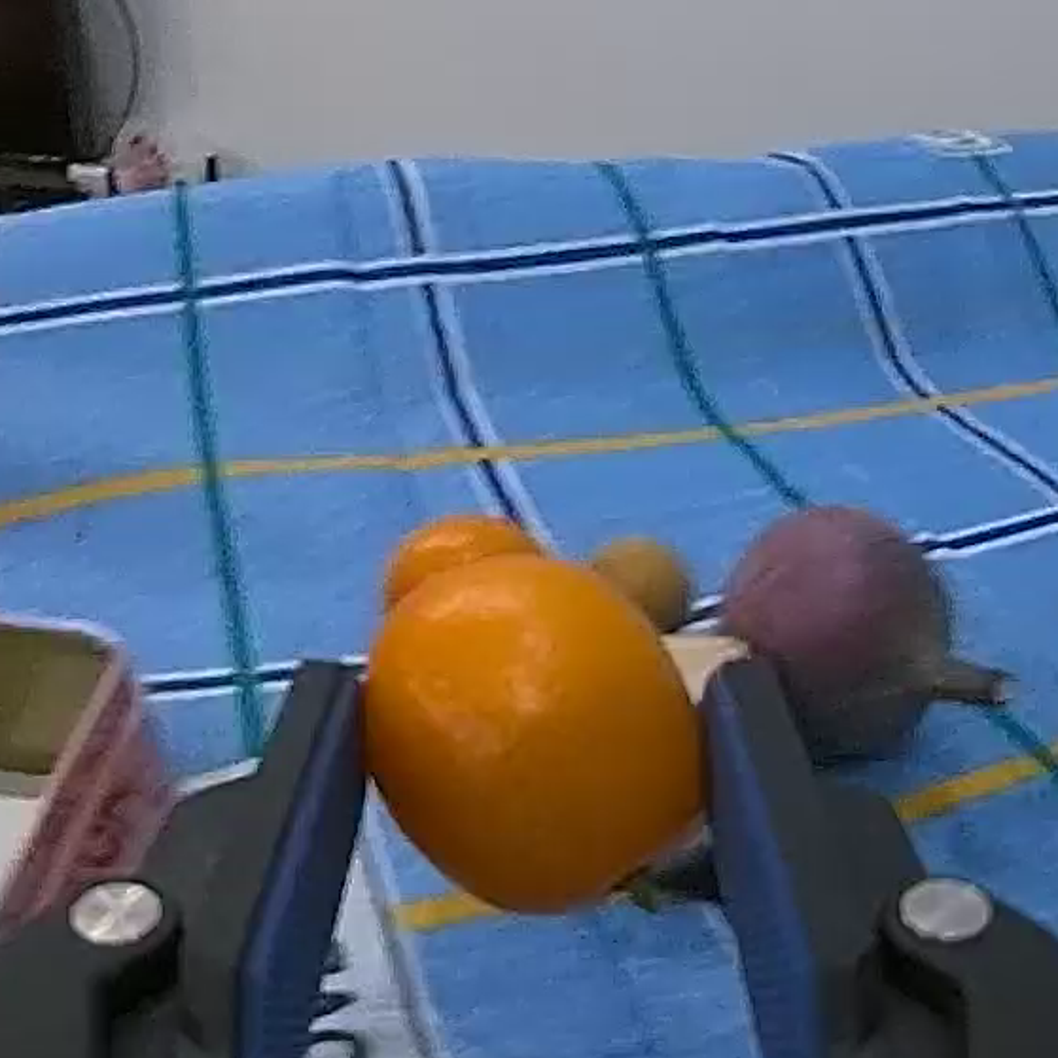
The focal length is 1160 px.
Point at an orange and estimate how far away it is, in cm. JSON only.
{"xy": [529, 716], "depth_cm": 11.0}
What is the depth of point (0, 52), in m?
1.664
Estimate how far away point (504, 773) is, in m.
0.108
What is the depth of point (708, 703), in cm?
11.4
